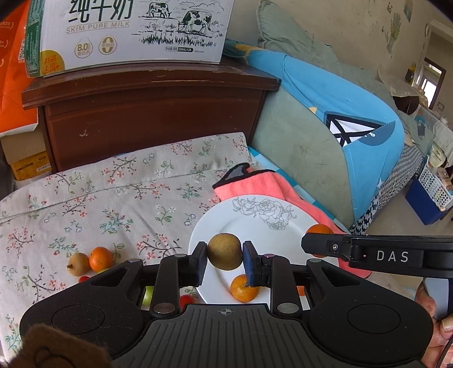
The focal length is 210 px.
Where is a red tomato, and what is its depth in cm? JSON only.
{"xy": [187, 298], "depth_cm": 20.1}
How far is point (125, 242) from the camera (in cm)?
24.5
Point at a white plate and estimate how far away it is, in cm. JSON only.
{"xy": [276, 225], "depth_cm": 30.7}
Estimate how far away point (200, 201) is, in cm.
33.3
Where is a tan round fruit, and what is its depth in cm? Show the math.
Position in the image: (224, 250)
Endpoints: (221, 233), (227, 270)
Apparent span = √((227 − 221)² + (270 − 233)²) = 37 px
Actual span ≈ 2.6 cm
Distance = focal length × actual span / apparent span = 210 × 2.6 / 37 = 14.8 cm
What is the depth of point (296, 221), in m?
0.311
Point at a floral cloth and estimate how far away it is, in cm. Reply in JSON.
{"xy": [139, 203], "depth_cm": 29.9}
